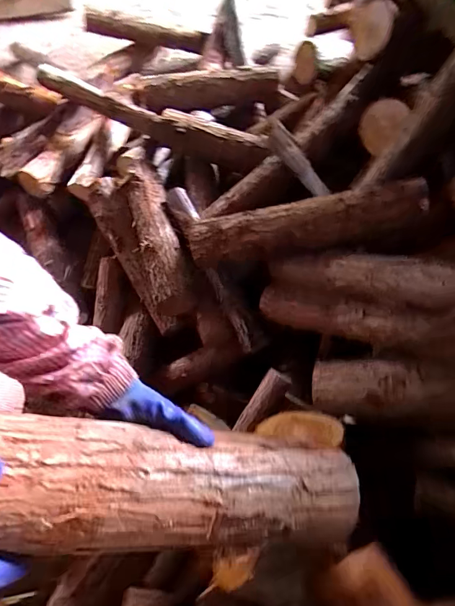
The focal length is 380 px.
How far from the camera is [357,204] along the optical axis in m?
0.76

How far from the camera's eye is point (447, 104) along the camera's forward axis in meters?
0.73

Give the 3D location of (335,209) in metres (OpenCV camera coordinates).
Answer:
(0.220, -0.191, 0.786)

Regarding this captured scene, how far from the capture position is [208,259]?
0.89 metres

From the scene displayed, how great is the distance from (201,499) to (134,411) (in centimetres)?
11.6

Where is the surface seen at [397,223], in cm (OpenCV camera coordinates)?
(33.9, -15.7, 76.4)

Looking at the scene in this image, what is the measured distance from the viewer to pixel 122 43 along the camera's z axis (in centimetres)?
172.2

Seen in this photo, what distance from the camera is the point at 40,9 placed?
6.367ft

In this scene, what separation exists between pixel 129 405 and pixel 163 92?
1389 millimetres

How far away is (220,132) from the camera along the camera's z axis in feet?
3.75

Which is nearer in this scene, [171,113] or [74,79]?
[171,113]

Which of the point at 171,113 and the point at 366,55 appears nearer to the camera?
the point at 366,55

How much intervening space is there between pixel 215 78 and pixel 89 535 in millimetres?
1511

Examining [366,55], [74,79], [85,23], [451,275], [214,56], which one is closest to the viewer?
[451,275]

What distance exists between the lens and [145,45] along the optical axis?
1.67 meters

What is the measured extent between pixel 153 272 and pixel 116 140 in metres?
0.67

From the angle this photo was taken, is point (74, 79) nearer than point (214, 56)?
Yes

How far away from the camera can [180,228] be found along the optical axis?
106.2 cm

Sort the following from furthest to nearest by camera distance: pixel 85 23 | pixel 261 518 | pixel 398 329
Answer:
pixel 85 23 → pixel 398 329 → pixel 261 518

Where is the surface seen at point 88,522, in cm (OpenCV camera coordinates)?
(-12.4, 19.5, 34.2)

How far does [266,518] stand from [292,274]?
55.6 cm

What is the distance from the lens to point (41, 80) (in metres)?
1.40

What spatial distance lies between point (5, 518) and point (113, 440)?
0.337 ft
